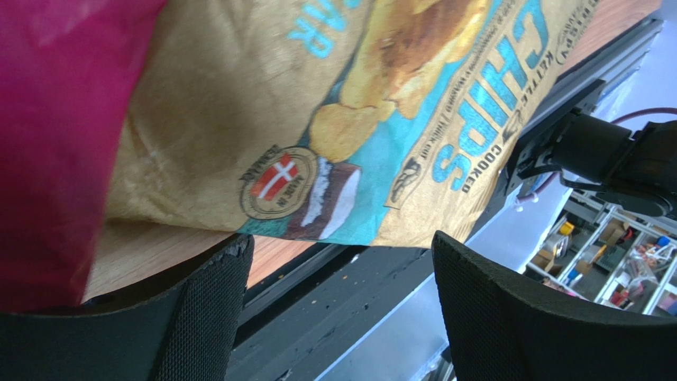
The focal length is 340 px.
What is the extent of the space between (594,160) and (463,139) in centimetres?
25.3

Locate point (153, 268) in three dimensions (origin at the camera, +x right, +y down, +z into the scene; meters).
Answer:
(-0.073, 0.028, 0.130)

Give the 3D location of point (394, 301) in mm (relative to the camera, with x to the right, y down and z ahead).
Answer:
(48, 102, 324)

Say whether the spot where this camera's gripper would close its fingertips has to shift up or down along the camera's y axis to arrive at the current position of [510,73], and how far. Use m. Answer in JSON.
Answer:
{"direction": "up", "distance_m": 0.085}

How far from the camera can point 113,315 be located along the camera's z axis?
0.061m

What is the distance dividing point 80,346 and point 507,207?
454mm

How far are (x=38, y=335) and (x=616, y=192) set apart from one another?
1.373 feet

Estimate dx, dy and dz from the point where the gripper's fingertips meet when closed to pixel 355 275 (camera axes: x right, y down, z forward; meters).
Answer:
(0.009, 0.040, 0.098)

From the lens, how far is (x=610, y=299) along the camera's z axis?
3734 millimetres

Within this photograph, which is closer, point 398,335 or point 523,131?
point 523,131

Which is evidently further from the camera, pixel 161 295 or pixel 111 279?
pixel 111 279

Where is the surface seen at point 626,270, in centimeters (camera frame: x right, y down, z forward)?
(323.1, 87.3, 387.4)

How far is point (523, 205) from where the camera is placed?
491 millimetres

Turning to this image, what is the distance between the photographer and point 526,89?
20.7 cm

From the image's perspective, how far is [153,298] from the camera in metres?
0.076

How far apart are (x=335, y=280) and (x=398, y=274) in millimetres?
85

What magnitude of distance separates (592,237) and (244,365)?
16.535 feet

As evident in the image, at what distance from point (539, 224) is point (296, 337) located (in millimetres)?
613

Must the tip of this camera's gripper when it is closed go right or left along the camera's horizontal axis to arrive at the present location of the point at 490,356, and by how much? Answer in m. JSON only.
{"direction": "right", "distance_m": 0.040}

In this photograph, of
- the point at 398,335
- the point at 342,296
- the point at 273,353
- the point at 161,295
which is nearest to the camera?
the point at 161,295

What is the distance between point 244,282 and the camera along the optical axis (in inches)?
5.42

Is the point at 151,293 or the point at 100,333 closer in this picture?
the point at 100,333

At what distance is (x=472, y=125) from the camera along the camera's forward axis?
7.42 inches

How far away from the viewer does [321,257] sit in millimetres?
213

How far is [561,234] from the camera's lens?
169.07 inches

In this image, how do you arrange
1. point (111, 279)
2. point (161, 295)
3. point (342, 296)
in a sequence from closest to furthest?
point (161, 295) < point (111, 279) < point (342, 296)

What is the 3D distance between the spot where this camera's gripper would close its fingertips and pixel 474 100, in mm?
101
